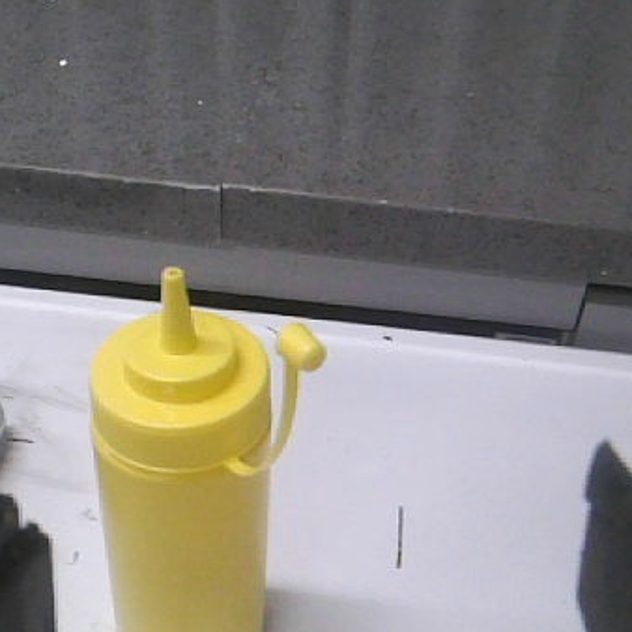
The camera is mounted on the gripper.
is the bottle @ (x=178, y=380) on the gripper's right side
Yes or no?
No

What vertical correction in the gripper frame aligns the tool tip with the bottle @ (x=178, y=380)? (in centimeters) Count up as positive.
-5.3

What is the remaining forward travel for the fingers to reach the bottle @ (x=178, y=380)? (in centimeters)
16.3

